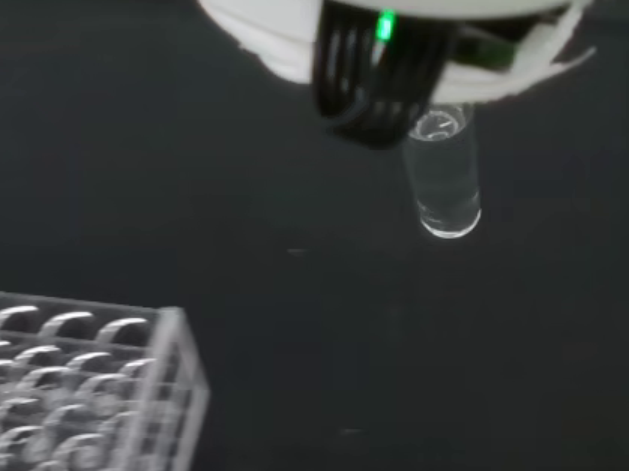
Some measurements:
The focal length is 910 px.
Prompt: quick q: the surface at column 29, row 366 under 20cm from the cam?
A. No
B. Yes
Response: A. No

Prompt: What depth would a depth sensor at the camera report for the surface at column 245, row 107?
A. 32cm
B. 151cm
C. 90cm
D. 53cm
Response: D. 53cm

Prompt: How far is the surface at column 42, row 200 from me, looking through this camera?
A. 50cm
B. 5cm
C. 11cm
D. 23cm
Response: A. 50cm

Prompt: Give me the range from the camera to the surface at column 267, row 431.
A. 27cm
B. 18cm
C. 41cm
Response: C. 41cm

